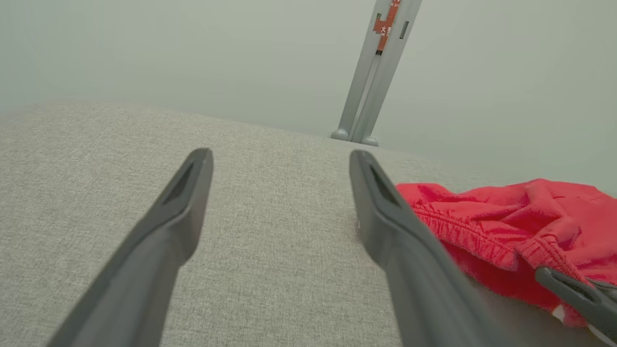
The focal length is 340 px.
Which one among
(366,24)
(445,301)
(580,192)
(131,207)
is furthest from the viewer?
(366,24)

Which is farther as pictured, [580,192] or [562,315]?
[580,192]

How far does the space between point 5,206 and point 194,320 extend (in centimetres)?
18.1

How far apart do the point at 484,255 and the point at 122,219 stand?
0.273 m

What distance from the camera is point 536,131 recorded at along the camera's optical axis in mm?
838

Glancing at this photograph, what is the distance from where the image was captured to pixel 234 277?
0.244m

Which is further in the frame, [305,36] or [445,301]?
[305,36]

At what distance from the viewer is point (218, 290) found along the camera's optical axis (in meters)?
0.233

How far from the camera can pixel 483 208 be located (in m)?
0.301

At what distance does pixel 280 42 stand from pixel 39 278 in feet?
1.967

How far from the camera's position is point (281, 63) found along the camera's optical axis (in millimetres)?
711

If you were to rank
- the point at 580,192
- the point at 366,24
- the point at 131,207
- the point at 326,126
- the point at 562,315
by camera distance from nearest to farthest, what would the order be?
1. the point at 562,315
2. the point at 131,207
3. the point at 580,192
4. the point at 366,24
5. the point at 326,126

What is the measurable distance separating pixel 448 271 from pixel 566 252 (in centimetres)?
24.3

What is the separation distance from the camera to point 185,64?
691 mm

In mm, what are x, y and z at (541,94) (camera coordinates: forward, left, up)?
(787, -509, 175)

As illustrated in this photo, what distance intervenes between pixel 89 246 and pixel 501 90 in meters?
0.824

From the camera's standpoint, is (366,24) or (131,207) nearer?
(131,207)

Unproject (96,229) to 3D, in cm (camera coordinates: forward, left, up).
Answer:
(24.7, 16.0, -4.3)

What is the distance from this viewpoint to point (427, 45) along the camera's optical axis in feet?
2.315

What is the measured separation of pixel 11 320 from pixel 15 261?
4.5cm

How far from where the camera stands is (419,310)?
70mm

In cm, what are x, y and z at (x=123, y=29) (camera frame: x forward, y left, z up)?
(63.8, 37.8, 29.6)

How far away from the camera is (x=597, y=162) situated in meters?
0.903
